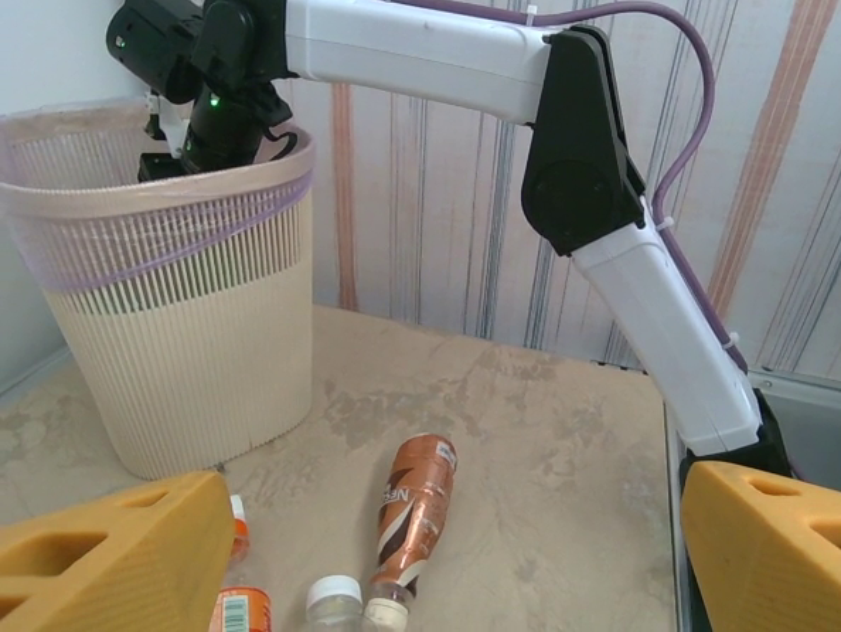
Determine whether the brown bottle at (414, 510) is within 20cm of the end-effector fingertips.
no

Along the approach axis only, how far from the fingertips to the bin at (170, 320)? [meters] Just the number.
0.314

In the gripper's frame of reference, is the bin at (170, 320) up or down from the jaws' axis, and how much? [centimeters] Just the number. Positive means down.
+14.5

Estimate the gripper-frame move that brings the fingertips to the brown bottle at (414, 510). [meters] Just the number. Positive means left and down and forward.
[+0.030, +0.291, +0.257]

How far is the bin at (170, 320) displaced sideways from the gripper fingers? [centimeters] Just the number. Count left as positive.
+22.5

